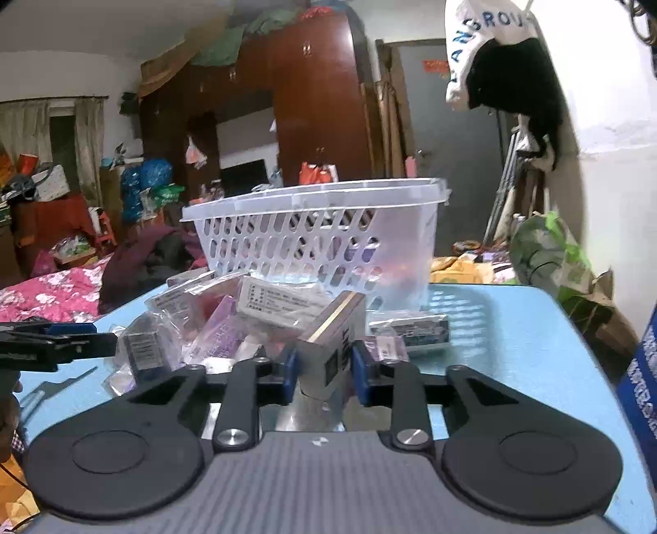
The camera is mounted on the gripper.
How far is it from point (184, 63) over to point (217, 306)?
A) 755.3 cm
B) 355.5 cm
C) 78.8 cm
D) 167.3 cm
B
How far is it from point (291, 116) over to point (247, 294)?
A) 456.1 cm
B) 255.3 cm
B
How far is it from point (123, 197) over to point (427, 323)?
A) 623.8 cm
B) 364.2 cm
B
depth from camera for point (217, 306)
A) 21.8 cm
B) 15.2 cm
A
Can you tell if point (430, 213) is closer to the camera than point (247, 294)?
A) No
B) Yes
A
Work out how far point (123, 197) is from the camera's viewpoint.
A) 132.4 cm
B) 285.0 cm
B
